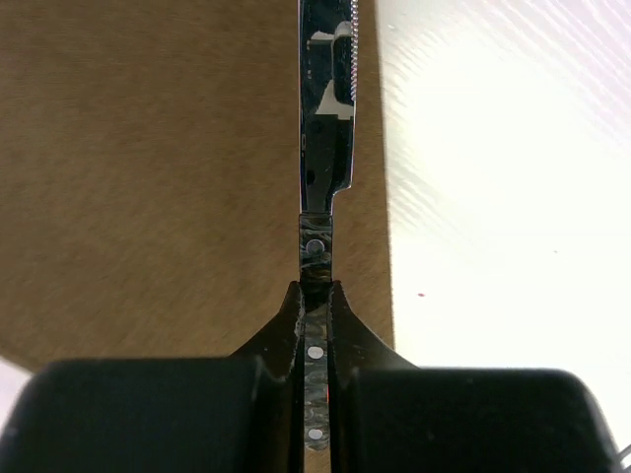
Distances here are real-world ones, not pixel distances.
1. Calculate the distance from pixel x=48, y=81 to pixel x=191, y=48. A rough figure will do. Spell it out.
seventy-three millimetres
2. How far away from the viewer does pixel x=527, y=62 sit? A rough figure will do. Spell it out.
one hundred ninety-one millimetres
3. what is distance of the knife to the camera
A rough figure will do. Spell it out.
one hundred twenty-three millimetres
